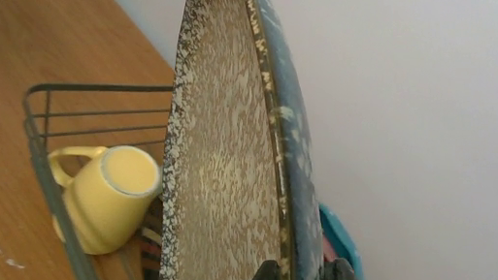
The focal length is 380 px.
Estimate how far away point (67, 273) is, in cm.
38.0
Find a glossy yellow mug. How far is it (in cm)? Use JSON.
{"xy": [109, 196], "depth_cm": 33.9}
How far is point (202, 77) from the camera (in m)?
0.20
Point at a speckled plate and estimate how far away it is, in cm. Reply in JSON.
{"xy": [243, 208], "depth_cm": 15.3}
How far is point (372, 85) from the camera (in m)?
0.52
